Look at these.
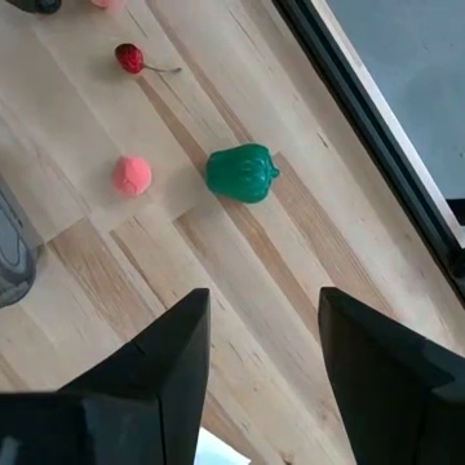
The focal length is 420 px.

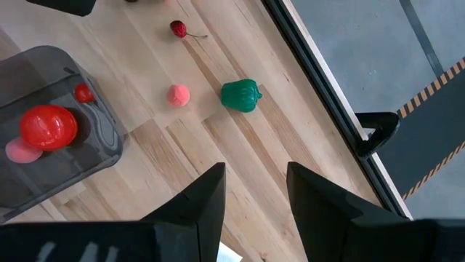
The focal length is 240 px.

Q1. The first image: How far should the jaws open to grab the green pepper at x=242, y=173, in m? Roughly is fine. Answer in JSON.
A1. {"value_m": 0.06}

